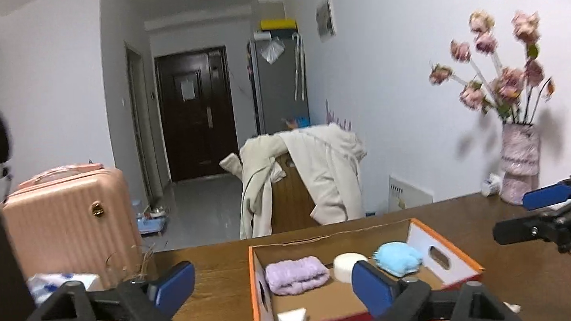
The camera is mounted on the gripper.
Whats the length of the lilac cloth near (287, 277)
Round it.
It's about 11 cm long.
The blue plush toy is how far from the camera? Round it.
Somewhere near 48 cm.
